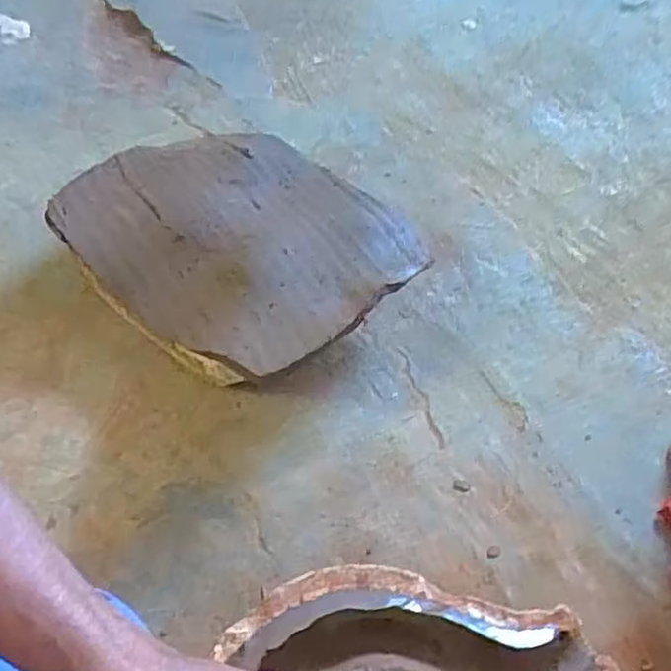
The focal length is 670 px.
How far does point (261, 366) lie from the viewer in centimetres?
53.6

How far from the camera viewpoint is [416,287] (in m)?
0.681

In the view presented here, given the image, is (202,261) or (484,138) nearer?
(202,261)

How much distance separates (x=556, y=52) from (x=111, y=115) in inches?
23.27

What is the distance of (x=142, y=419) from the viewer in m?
0.588

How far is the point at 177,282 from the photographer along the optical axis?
2.058 ft

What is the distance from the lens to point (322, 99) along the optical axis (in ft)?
2.807

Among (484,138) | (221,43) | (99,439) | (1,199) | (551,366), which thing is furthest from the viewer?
(221,43)

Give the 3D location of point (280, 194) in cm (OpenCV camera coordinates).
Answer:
(-5.5, -14.1, 67.0)

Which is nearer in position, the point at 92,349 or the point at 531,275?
the point at 92,349

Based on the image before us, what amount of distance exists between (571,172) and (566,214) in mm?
73

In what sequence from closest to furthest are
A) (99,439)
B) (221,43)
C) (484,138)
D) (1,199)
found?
(99,439), (1,199), (484,138), (221,43)

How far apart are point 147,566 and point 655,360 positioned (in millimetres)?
508

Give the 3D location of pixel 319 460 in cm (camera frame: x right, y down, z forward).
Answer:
(-1.4, 10.8, 57.8)

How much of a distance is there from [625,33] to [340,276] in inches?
26.28

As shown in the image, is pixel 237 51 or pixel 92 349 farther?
pixel 237 51

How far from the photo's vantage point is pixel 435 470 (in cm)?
58.4

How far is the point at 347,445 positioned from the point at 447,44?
60.0cm

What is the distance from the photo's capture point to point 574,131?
2.782 ft

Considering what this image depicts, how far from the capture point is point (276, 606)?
0.450 metres

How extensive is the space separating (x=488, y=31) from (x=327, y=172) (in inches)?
16.33

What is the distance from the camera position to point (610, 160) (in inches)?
32.33

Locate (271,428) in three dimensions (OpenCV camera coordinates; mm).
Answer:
(-56, 82, 588)
